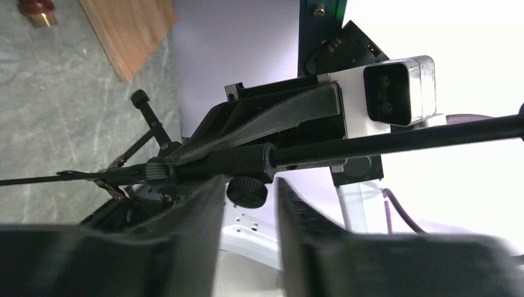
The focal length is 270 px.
The gripper tips — how far from the wooden board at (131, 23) in centimeters? Around 38.4 cm, I'd say.
